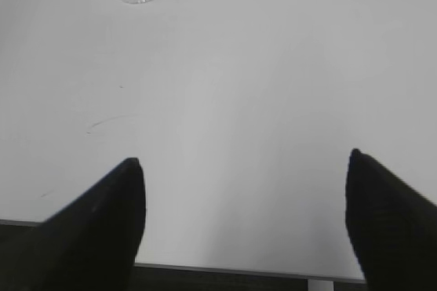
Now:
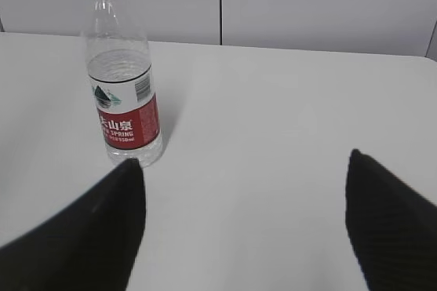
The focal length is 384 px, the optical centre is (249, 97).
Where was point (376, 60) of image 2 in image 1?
out of view
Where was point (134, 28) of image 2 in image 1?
out of view
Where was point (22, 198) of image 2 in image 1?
[35, 29]
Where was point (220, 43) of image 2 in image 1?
out of view
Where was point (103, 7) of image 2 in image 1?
out of view
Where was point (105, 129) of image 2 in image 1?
out of view
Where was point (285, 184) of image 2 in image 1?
[283, 16]
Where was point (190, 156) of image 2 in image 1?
out of view
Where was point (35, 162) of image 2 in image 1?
out of view
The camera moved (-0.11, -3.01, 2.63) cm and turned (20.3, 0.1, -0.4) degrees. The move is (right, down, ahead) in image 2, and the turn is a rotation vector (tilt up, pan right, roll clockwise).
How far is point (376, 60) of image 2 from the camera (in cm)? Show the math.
In image 1: out of view, so can't triangulate
Estimated depth ≈ 66.5 cm
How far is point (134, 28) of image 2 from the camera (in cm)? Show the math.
In image 1: out of view, so can't triangulate
Estimated depth ≈ 37.8 cm
